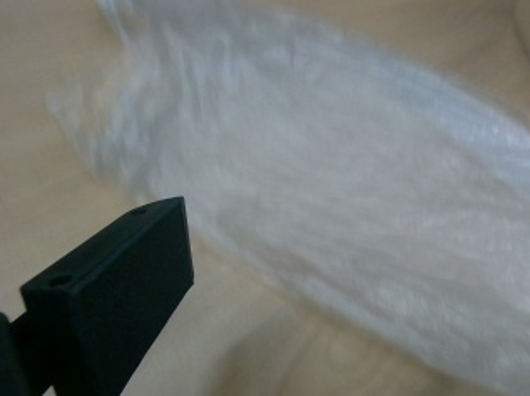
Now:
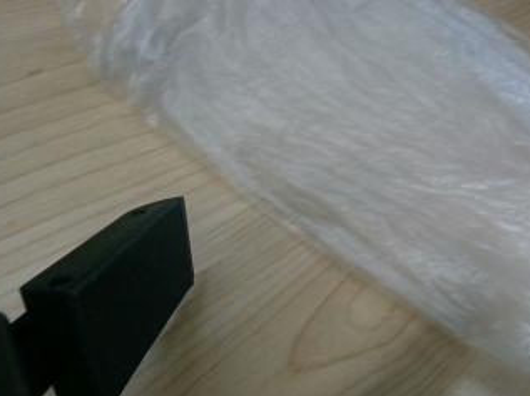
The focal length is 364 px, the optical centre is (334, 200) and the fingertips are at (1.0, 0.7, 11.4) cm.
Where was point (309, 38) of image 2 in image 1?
[275, 115]
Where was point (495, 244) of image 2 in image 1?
[459, 274]
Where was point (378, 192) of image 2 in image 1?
[346, 241]
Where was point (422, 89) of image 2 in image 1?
[380, 142]
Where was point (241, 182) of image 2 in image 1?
[223, 249]
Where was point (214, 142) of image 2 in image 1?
[197, 217]
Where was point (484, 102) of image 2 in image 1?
[438, 146]
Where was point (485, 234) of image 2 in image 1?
[449, 266]
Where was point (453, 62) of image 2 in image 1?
[406, 115]
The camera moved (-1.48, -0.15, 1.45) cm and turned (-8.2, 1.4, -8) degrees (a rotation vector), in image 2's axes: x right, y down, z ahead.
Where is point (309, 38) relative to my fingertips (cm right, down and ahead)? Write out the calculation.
In image 1: (275, 115)
Lens distortion: small
Without the rotation = (275, 115) rotated by (8.2, -1.4, 8) degrees = (280, 49)
Shift in x = 280 − 309 = -29 px
Pixels from centre = 280 − 334 = -54 px
Depth = (focal length × move right − pixels from centre × move ahead) ÷ shift = (364 × (-1.48) − (-54) × 1.45) ÷ (-29) = (-538.72 − (-78.3)) ÷ (-29) = -460.42 ÷ (-29) = 15.9 cm
Right of the camera = (x − centre x) × depth ÷ focal length = (309 − 334) × 15.9 ÷ 364 = -1.1 cm
Down from the camera = (y − centre y) × depth ÷ focal length = (38 − 200) × 15.9 ÷ 364 = -7.1 cm
Offset = (right, down, depth) − fingertips = (-1.1, -7.1, 15.9) − (1.0, 0.7, 11.4) = (-2.1, -7.8, 4.5) cm
Between the fingers? no
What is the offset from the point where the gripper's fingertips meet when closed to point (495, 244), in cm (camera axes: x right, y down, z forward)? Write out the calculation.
In image 1: (459, 274)
Lens distortion: small
Without the rotation = (459, 274) rotated by (8.2, -1.4, 8) degrees = (439, 236)
Shift in x = 439 − 495 = -56 px
Pixels from centre = 439 − 334 = 105 px
Depth = (focal length × move right − pixels from centre × move ahead) ÷ shift = (364 × (-1.48) − 105 × 1.45) ÷ (-56) = (-538.72 − 152.25) ÷ (-56) = -690.97 ÷ (-56) = 12.3 cm
Right of the camera = (x − centre x) × depth ÷ focal length = (495 − 334) × 12.3 ÷ 364 = 5.4 cm
Down from the camera = (y − centre y) × depth ÷ focal length = (244 − 200) × 12.3 ÷ 364 = 1.5 cm
Offset = (right, down, depth) − fingertips = (5.4, 1.5, 12.3) − (1.0, 0.7, 11.4) = (4.4, 0.8, 0.9) cm
Between the fingers? maybe
